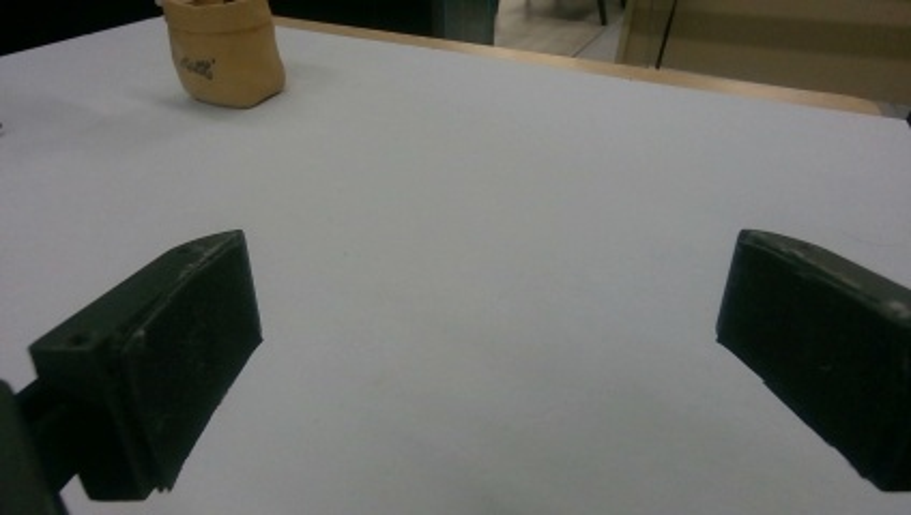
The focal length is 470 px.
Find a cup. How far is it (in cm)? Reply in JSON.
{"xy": [224, 59], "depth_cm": 35.2}
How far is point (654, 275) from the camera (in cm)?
21.9
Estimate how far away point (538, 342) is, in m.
0.19
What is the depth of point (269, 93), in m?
0.39
